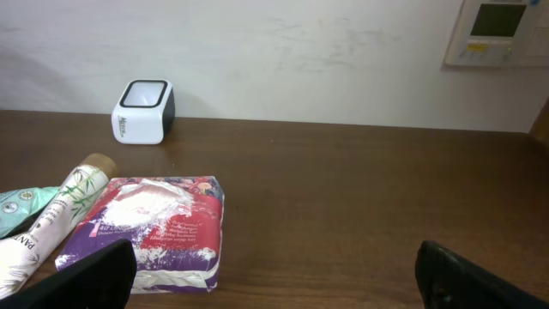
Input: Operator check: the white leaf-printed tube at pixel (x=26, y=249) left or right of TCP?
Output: left
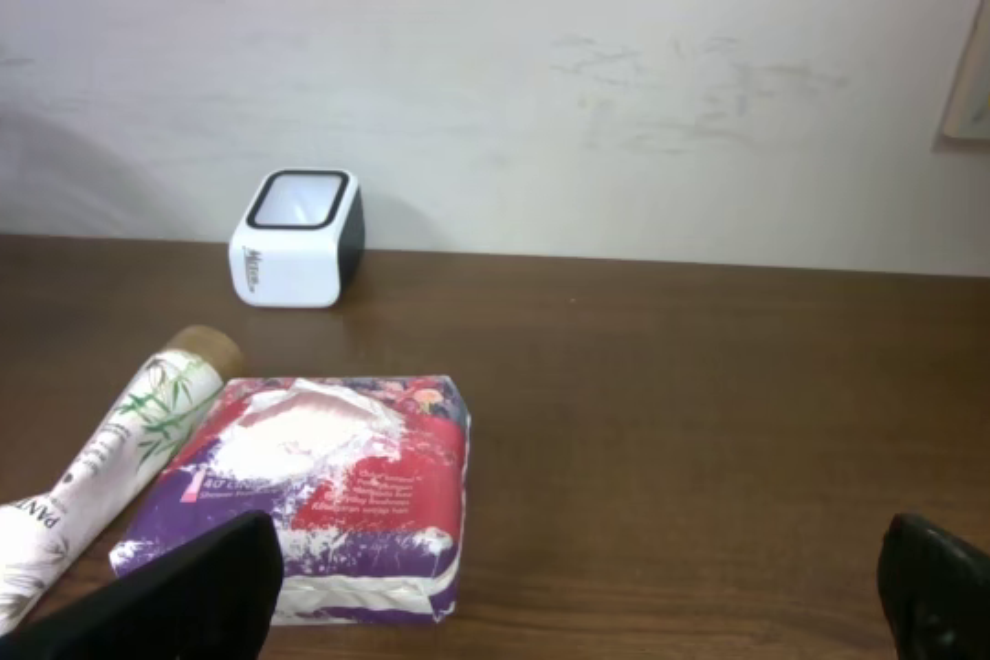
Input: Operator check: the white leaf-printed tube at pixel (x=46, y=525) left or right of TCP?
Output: left
